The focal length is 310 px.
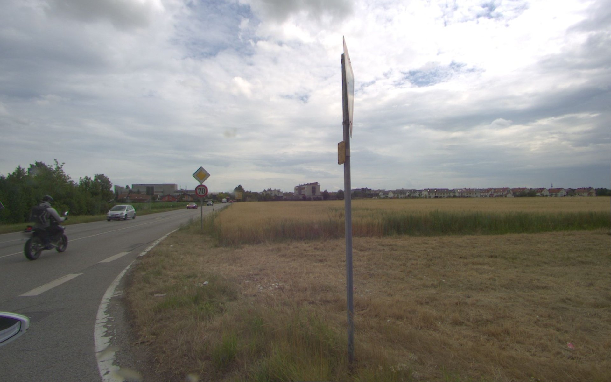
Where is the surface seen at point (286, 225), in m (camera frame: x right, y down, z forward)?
(-0.77, 1.11, 12.65)

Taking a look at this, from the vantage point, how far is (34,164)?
4647 centimetres

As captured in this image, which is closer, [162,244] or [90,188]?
[162,244]

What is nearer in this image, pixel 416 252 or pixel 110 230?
pixel 416 252

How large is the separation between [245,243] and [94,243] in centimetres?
579

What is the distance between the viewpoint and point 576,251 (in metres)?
9.69

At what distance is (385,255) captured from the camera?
871 cm

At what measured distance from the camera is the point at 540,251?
987cm

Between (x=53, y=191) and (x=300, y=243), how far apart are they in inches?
1711

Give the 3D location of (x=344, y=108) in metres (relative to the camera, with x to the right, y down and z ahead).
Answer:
(0.36, -0.79, 2.89)

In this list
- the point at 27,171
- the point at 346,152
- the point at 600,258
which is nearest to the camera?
the point at 346,152

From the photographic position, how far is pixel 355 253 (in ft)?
30.1

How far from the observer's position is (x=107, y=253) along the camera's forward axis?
367 inches

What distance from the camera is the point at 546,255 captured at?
9.02 m

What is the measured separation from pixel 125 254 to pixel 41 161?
51.9 meters

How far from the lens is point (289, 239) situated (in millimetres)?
11613

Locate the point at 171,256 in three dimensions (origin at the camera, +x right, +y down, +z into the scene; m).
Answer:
(-3.54, 1.51, 8.22)

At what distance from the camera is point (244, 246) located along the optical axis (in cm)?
1076

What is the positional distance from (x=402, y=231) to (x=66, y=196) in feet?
152

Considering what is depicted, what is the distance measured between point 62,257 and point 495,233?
16.3m

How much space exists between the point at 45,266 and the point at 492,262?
36.2 feet

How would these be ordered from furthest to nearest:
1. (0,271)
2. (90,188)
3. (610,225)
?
(90,188) → (610,225) → (0,271)
